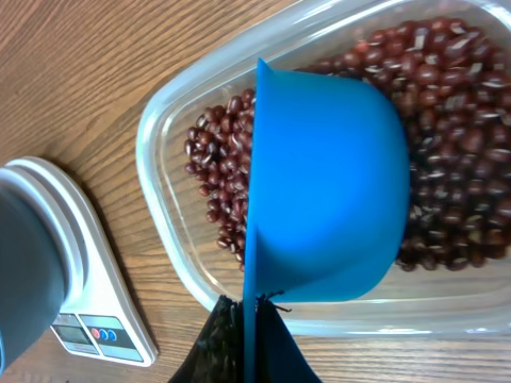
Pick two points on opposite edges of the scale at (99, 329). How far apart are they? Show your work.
Physical size ~ 21.8 cm
Edges: (22, 157), (114, 361)
Size in pixels = sqrt((114 - 22)**2 + (361 - 157)**2) = 224 px
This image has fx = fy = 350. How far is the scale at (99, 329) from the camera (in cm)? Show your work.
Distance from the camera = focal length * physical size / size in pixels = 350 * 21.8 / 224 = 34.1 cm
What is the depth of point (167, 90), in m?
0.141
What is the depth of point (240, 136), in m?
0.154
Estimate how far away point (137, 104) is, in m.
0.249
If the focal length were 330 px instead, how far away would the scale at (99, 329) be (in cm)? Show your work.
Distance from the camera = focal length * physical size / size in pixels = 330 * 21.8 / 224 = 32.1 cm
